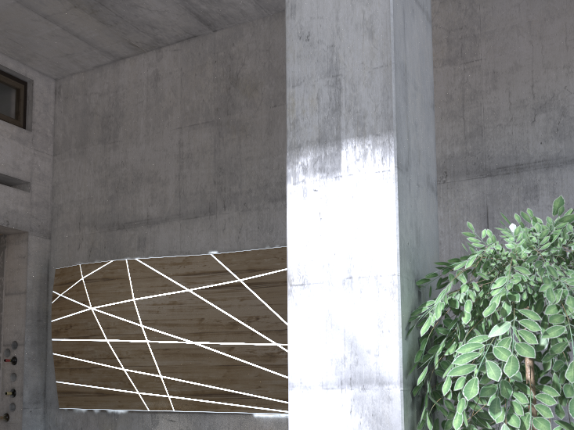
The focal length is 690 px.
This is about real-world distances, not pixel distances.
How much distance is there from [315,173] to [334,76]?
0.34 meters

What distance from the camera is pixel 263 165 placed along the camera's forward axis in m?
6.61

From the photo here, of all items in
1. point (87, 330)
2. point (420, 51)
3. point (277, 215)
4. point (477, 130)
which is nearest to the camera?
point (420, 51)

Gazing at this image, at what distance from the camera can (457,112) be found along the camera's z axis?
5.84 meters

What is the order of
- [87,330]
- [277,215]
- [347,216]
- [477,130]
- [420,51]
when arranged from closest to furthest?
1. [347,216]
2. [420,51]
3. [477,130]
4. [277,215]
5. [87,330]

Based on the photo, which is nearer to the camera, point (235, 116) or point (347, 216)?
point (347, 216)

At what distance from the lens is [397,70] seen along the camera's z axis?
2.42 metres

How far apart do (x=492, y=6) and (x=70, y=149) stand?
15.2 ft

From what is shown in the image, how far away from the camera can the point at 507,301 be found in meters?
2.01

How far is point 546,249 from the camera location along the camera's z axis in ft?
7.10

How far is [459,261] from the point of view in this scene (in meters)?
2.26

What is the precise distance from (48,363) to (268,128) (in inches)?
140

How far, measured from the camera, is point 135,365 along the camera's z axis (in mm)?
6578

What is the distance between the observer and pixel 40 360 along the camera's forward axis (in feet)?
24.0

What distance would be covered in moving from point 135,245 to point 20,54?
8.01 ft

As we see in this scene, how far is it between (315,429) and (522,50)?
4.37 m

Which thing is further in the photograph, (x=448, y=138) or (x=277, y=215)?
(x=277, y=215)

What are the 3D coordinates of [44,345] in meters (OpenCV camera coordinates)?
(-2.70, 1.44, 7.41)

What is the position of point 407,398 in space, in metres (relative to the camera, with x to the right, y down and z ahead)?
(0.39, 0.59, 2.17)

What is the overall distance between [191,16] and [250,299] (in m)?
2.81

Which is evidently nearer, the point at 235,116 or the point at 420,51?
the point at 420,51

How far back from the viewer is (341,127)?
2428 millimetres

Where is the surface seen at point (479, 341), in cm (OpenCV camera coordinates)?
(56, 37, 200)
